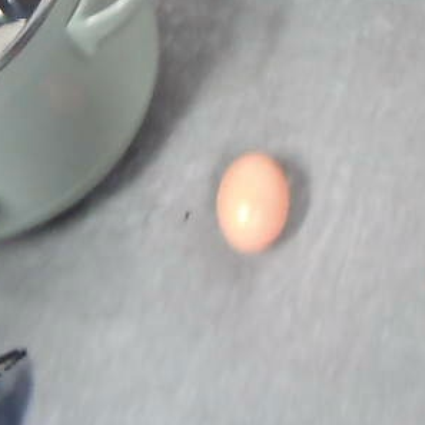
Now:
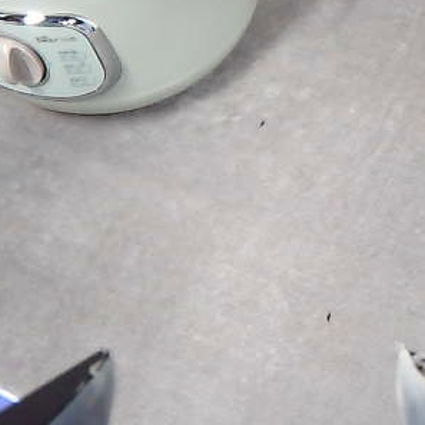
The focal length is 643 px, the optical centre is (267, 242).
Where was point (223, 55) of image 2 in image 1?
[125, 143]
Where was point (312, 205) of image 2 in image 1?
[257, 315]
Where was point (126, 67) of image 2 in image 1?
out of view
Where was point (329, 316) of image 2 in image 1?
out of view
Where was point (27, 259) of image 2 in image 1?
out of view
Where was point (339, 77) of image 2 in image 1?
[270, 141]
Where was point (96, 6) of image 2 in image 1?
out of view
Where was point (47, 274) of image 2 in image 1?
out of view
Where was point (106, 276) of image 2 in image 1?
out of view
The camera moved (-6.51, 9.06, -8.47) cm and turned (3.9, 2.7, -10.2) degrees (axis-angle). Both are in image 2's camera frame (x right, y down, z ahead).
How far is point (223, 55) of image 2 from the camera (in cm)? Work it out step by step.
Match in image 1: (125, 143)
Lens distortion: small
With the camera's turn undone = (125, 143) rotated by (-3.9, -2.7, 10.2) degrees = (111, 160)
Disparity in x = 111 − 223 = -112 px
Pixels from centre = 111 − 267 = -156 px
Depth = (focal length × move right − pixels from centre × move ahead) ÷ disparity = (643 × (-6.51) − (-156) × (-8.47)) ÷ (-112) = (-4185.93 − 1321.32) ÷ (-112) = -5507.25 ÷ (-112) = 49.2 cm
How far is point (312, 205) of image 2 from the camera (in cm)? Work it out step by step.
Match in image 1: (257, 315)
Lens distortion: small
With the camera's turn undone = (257, 315) rotated by (-3.9, -2.7, 10.2) degrees = (210, 354)
Disparity in y = 354 − 205 = 149 px
Pixels from centre = 354 − 242 = 112 px
Depth = (focal length × move down − pixels from centre × move ahead) ÷ disparity = (643 × 9.06 − 112 × (-8.47)) ÷ 149 = (5825.58 − (-948.64)) ÷ 149 = 6774.22 ÷ 149 = 45.5 cm
